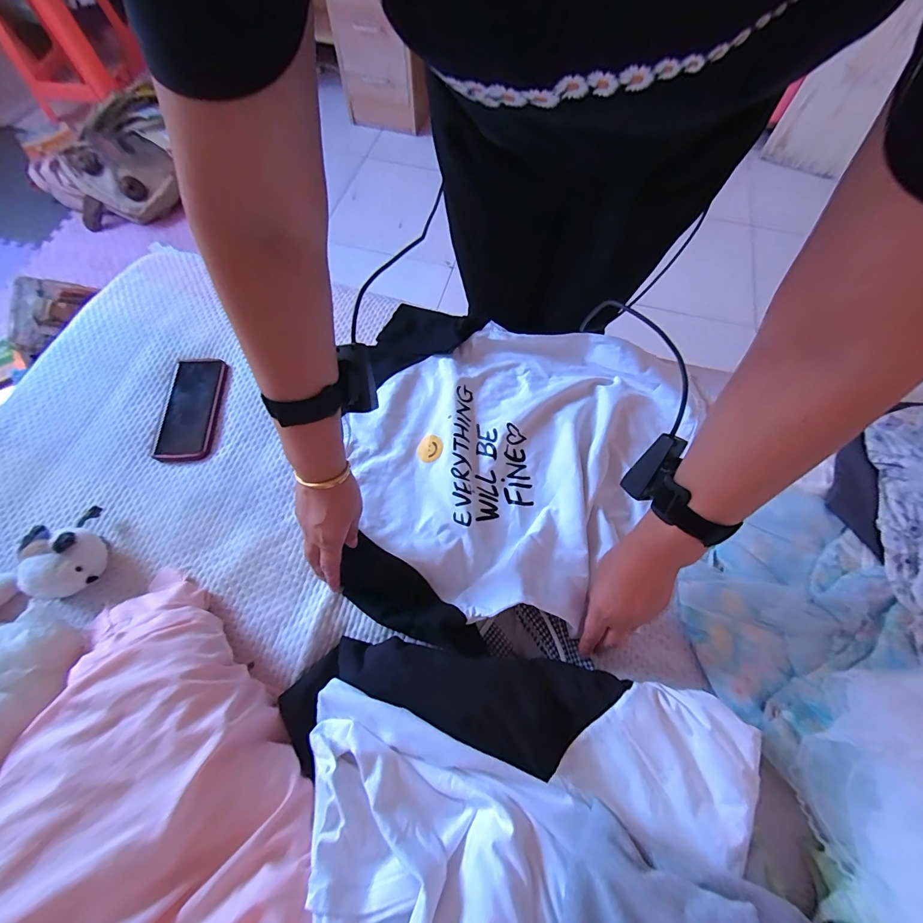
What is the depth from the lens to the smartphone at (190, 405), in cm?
61.4
